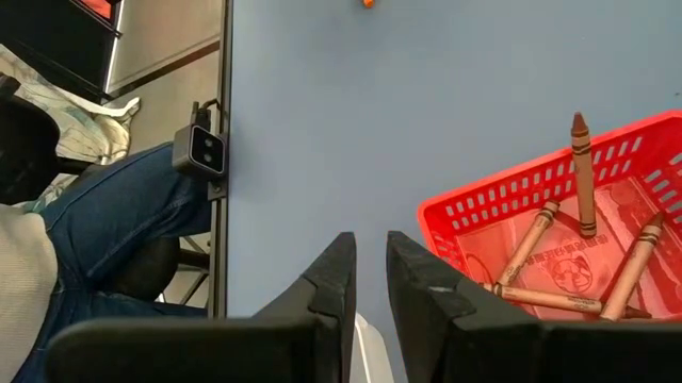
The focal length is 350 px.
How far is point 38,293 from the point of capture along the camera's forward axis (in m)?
0.58

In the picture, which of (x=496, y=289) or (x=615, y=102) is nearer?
(x=496, y=289)

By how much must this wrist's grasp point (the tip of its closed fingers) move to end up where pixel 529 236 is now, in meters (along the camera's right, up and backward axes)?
(0.118, -0.013, -0.122)

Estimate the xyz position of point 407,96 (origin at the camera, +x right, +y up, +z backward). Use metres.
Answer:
(0.065, 0.087, -0.321)

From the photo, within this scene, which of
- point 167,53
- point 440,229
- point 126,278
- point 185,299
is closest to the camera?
point 440,229

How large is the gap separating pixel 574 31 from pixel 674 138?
0.14 meters

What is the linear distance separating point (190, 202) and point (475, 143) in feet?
1.84

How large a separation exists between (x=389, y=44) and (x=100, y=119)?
6.489 feet

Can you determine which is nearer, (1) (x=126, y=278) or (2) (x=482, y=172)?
(2) (x=482, y=172)

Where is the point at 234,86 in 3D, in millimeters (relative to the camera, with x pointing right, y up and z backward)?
(-127, 127, -426)

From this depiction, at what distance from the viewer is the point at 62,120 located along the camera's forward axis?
160.5 centimetres

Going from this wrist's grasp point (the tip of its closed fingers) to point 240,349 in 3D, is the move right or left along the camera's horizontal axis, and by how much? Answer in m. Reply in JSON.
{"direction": "left", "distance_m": 0.020}

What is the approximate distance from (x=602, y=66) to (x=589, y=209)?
126 millimetres

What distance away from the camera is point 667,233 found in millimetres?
208

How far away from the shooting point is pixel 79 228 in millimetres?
655

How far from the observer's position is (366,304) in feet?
0.89

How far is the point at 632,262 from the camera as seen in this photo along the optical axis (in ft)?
0.66

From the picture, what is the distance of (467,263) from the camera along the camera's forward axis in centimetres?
24.8

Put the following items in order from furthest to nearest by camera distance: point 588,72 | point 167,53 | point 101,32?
point 101,32 > point 167,53 > point 588,72

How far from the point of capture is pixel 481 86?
0.29 meters

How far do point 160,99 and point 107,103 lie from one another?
44.7 centimetres

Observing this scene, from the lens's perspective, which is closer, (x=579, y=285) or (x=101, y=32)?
(x=579, y=285)

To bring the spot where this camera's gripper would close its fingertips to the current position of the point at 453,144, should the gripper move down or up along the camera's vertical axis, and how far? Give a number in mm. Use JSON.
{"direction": "up", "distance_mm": 56}

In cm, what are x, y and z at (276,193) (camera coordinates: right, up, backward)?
(-6.1, -0.4, -34.4)

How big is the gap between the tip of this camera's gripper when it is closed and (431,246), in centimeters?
11.0

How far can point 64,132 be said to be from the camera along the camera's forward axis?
1.60m

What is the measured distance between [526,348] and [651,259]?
0.24 m
